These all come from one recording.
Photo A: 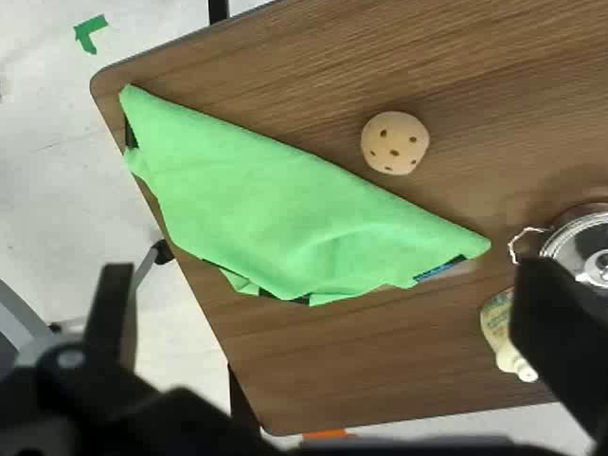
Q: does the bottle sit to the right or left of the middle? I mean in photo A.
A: right
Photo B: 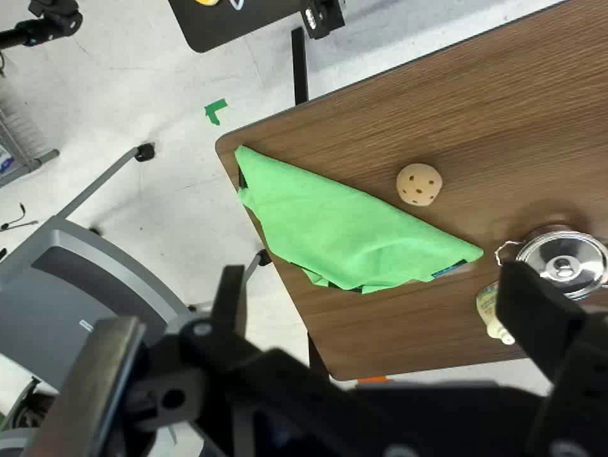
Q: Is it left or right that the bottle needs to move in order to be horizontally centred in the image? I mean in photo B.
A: left
